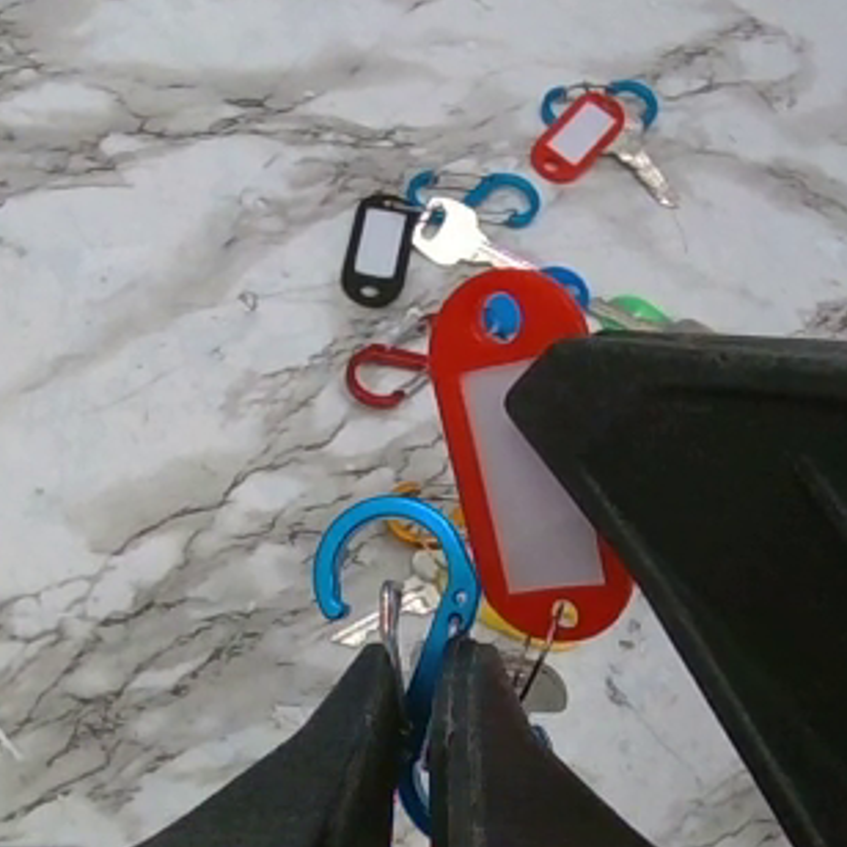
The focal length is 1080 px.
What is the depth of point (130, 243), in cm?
36.3
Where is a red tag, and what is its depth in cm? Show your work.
Location: (540, 554)
Opposite edges: (495, 270), (558, 638)
Span in pixels = sqrt((558 - 495)**2 + (638 - 270)**2) = 373 px
True span ~ 4.9 cm
Distance = focal length * true span / span in pixels = 1080 * 4.9 / 373 = 14.2 cm
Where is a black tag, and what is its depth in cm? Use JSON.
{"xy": [375, 259], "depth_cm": 38.1}
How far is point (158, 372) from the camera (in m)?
0.344
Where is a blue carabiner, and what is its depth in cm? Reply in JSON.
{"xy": [493, 182], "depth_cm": 41.1}
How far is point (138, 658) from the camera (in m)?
0.302
